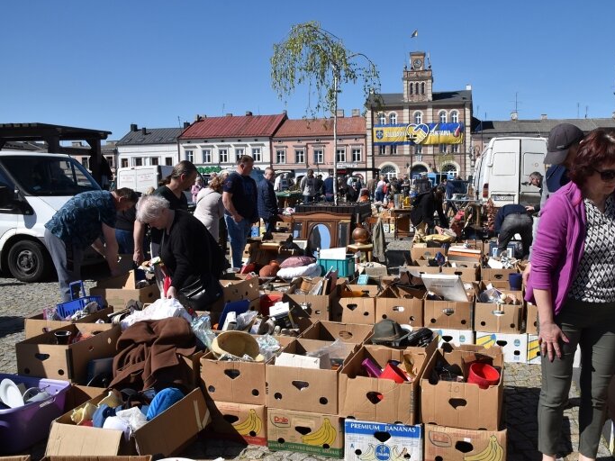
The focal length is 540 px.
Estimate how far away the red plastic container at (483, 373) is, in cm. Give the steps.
Edge pixels: (467, 375), (500, 375)
True size ≈ 21.3 cm
Size in pixels = 500 − 467 = 33 px
Distance = focal length × true size / size in pixels = 540 × 21.3 / 33 = 348.5 cm
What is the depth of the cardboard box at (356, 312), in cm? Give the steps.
Edge pixels: (340, 311), (375, 311)
True size ≈ 33.6 cm
Size in pixels = 375 − 340 = 35 px
Distance = focal length × true size / size in pixels = 540 × 33.6 / 35 = 518.4 cm
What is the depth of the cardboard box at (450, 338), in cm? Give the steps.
Edge pixels: (432, 330), (473, 332)
True size ≈ 38.0 cm
Size in pixels = √((473 − 432)² + (332 − 330)²) = 41 px
Distance = focal length × true size / size in pixels = 540 × 38.0 / 41 = 500.5 cm
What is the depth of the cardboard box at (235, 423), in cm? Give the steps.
Edge pixels: (212, 425), (266, 425)
True size ≈ 35.0 cm
Size in pixels = 266 − 212 = 54 px
Distance = focal length × true size / size in pixels = 540 × 35.0 / 54 = 350.0 cm
